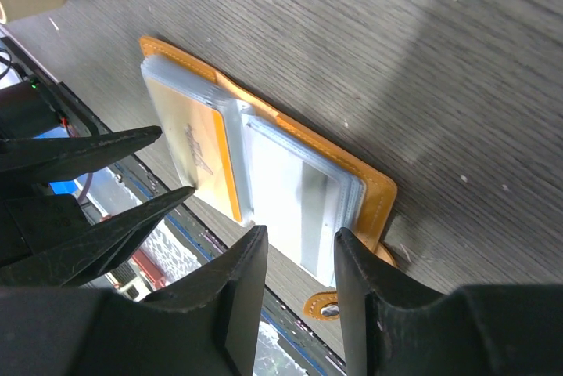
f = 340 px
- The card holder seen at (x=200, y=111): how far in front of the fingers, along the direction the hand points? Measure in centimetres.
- around 5.0 centimetres
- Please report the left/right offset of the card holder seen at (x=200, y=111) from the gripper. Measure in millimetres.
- 47 millimetres left
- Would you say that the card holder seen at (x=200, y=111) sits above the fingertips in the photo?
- yes
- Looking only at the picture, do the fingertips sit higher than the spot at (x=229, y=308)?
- yes
